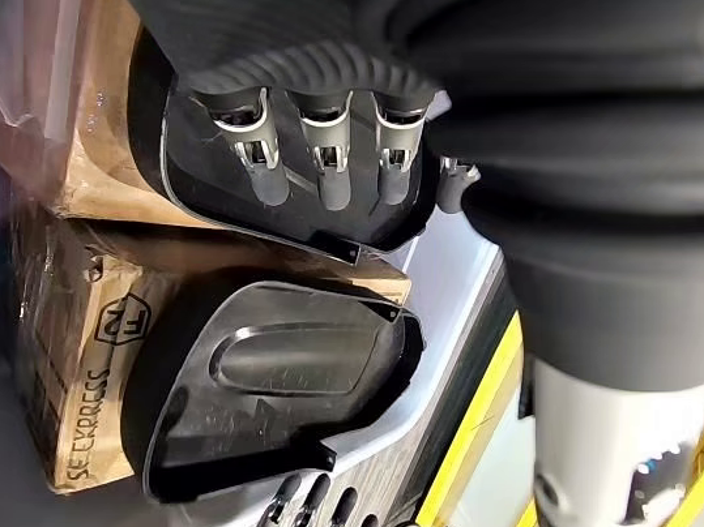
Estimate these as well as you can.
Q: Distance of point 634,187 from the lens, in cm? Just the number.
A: 4.6
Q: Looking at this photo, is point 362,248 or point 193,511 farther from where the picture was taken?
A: point 362,248
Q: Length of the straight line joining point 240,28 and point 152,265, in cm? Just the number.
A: 22.6
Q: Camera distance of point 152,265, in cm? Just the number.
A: 26.9
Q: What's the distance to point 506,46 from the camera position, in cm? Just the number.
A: 4.9
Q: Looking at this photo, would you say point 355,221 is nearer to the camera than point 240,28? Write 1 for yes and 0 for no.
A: 0
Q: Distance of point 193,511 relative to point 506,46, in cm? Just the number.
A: 37.6
